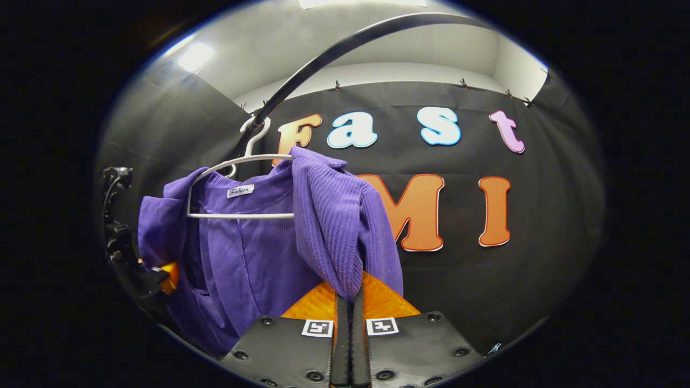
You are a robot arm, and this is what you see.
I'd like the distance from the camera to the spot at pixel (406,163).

641 millimetres

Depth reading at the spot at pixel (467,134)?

585 millimetres

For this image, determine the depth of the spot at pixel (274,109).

214 millimetres

